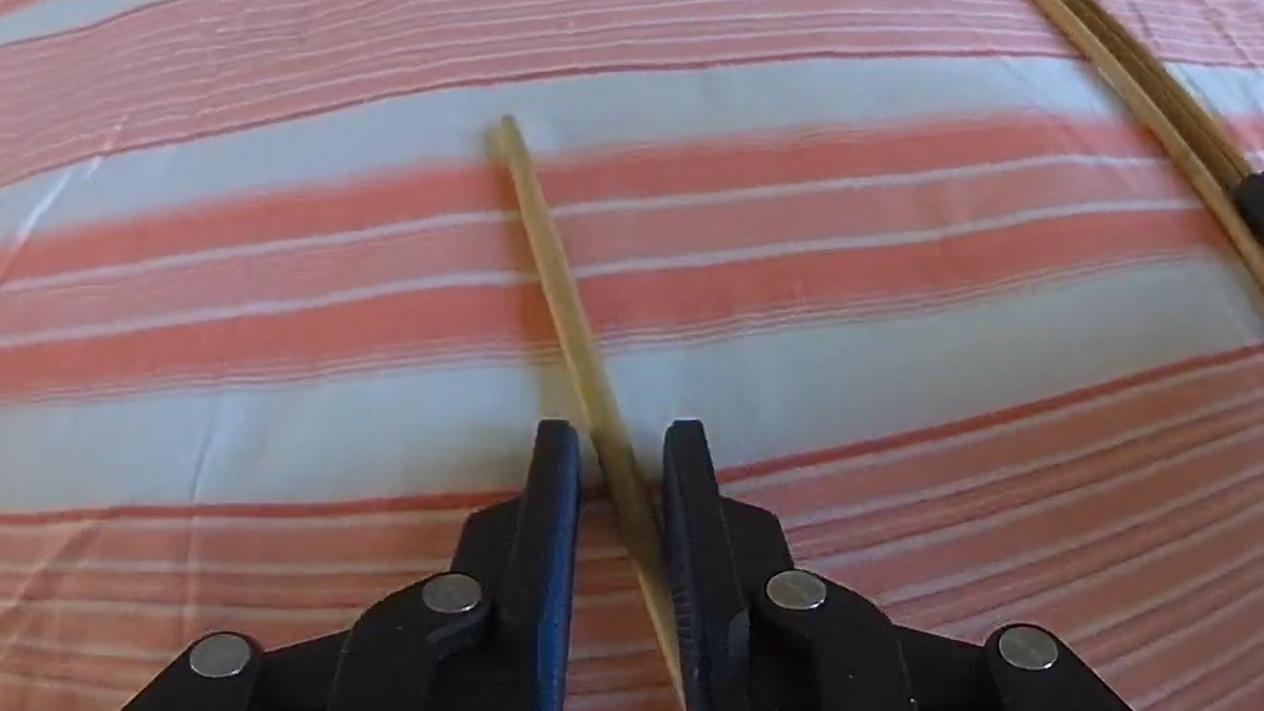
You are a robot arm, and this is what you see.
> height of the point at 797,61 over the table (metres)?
approx. 0.00 m
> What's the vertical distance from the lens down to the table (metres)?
approx. 0.12 m
